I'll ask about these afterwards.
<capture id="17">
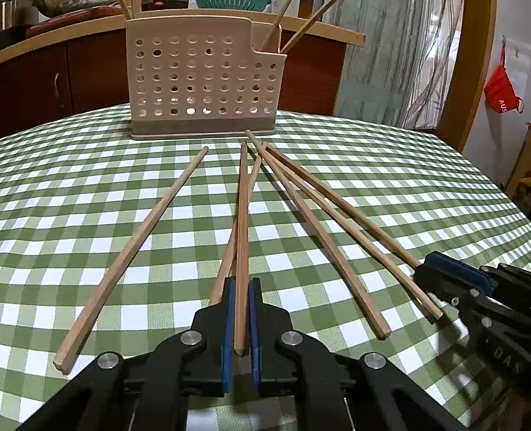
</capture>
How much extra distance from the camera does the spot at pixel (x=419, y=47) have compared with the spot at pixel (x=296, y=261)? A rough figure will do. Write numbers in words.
one hundred two centimetres

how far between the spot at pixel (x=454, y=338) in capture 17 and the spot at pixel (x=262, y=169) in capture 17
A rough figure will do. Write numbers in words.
twenty-two centimetres

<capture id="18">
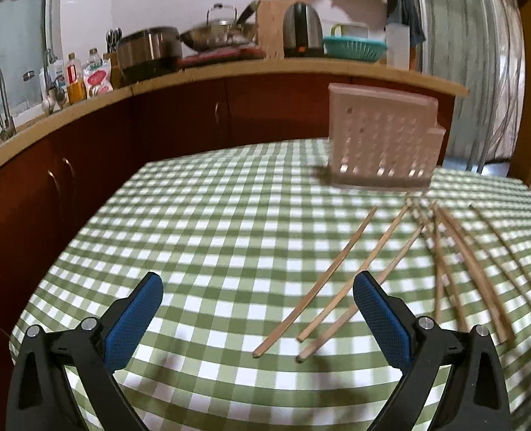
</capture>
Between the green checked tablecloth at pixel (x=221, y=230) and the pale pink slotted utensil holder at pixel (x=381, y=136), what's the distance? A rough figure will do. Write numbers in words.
twenty-four centimetres

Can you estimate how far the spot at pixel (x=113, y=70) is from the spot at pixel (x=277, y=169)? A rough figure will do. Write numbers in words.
ninety-seven centimetres

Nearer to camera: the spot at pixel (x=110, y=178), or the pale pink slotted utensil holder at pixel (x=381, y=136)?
the pale pink slotted utensil holder at pixel (x=381, y=136)

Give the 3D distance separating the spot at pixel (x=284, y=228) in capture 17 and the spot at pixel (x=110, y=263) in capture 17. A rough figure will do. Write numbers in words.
twelve centimetres

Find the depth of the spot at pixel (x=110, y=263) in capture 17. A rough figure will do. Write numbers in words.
fourteen centimetres

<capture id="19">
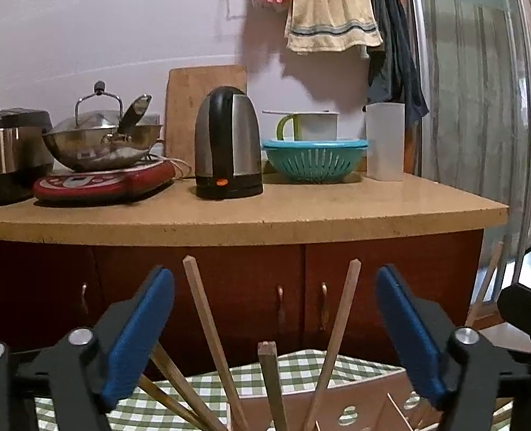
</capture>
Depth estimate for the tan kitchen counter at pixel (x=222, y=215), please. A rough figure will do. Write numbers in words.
fifty-four centimetres

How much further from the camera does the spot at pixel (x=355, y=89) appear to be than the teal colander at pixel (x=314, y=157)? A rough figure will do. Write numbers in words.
twenty-three centimetres

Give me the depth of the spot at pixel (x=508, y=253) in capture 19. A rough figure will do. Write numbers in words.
one hundred thirty-six centimetres

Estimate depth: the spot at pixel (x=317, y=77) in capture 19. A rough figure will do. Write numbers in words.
ninety-nine centimetres

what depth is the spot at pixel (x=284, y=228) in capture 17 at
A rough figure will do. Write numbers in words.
nineteen centimetres

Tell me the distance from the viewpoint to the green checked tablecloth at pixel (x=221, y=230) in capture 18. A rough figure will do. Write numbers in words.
twenty-seven centimetres

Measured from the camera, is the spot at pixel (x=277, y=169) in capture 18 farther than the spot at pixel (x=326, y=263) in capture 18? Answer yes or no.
yes

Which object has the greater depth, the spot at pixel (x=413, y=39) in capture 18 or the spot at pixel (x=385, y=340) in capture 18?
the spot at pixel (x=413, y=39) in capture 18

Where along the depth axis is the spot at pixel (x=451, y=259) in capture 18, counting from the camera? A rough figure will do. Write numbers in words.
twenty centimetres

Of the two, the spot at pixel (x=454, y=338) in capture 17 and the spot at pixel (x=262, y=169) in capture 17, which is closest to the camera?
the spot at pixel (x=454, y=338) in capture 17

